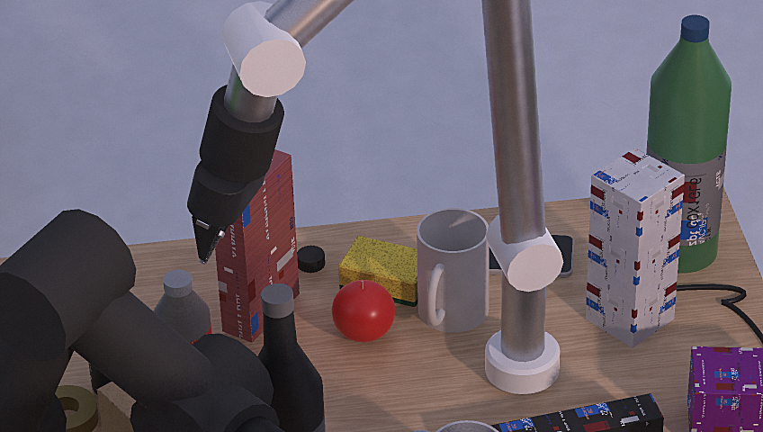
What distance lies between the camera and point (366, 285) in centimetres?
249.0

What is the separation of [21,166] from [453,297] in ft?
4.926

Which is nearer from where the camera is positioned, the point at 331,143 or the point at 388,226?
the point at 388,226

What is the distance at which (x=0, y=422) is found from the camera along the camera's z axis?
2070 mm

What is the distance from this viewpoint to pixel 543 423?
91.95 inches

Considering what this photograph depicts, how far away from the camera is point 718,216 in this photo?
8.441 ft

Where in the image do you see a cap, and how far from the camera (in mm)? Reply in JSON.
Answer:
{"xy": [310, 258], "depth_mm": 2608}

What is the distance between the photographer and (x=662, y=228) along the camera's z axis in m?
2.424

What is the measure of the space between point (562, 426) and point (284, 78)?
20.48 inches

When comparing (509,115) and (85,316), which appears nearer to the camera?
(85,316)

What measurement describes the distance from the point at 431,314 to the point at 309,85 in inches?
61.60

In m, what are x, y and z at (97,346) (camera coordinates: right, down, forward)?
(-0.246, 0.114, 1.975)

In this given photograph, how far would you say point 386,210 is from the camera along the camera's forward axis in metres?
3.697

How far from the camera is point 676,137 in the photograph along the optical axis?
2.482m

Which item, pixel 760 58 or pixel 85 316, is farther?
pixel 760 58

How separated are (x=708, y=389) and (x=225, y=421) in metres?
0.558

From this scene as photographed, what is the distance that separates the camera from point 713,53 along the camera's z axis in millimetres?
2457

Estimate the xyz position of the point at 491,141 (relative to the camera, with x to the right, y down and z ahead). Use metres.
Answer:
(0.186, -0.125, 3.839)
